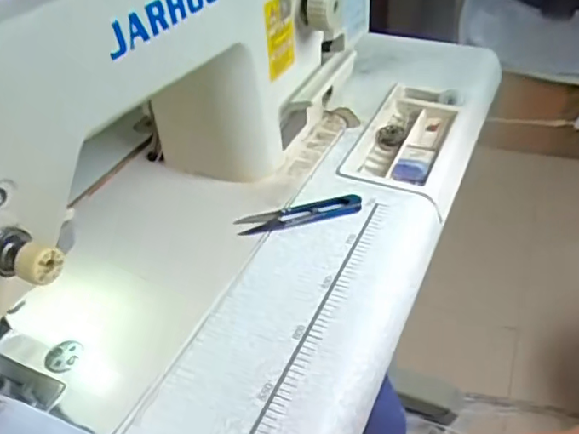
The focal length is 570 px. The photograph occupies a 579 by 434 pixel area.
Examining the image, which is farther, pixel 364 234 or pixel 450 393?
pixel 450 393

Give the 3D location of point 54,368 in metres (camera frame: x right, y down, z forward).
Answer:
(-0.155, 0.100, 0.373)

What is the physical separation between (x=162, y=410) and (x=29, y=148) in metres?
0.44

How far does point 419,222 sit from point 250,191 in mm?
149

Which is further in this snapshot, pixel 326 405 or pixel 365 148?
pixel 365 148

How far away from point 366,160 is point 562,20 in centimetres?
161.5

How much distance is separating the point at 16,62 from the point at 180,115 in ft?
0.80

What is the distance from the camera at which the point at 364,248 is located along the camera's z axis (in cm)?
44.2

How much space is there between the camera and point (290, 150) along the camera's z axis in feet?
1.75

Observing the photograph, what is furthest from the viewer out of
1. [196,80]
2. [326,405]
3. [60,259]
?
[196,80]

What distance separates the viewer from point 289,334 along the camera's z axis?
1.255 feet

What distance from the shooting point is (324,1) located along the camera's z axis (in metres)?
0.45

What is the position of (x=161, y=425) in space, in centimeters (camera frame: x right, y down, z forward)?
(-7.6, 12.4, 33.6)

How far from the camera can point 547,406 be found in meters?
1.15

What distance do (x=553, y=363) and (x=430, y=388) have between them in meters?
0.28

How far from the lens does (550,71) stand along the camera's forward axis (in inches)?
63.92

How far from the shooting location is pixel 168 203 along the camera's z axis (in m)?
0.52

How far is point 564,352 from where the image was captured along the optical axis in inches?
45.70

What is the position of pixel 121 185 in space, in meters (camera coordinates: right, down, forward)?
(-0.157, -0.029, 0.528)

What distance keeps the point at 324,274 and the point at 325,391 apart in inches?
3.89

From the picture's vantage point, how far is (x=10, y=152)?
0.67m

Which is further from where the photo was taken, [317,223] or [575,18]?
[575,18]

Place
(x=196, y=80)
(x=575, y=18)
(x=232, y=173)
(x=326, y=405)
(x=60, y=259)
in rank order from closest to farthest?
(x=60, y=259) → (x=326, y=405) → (x=196, y=80) → (x=232, y=173) → (x=575, y=18)
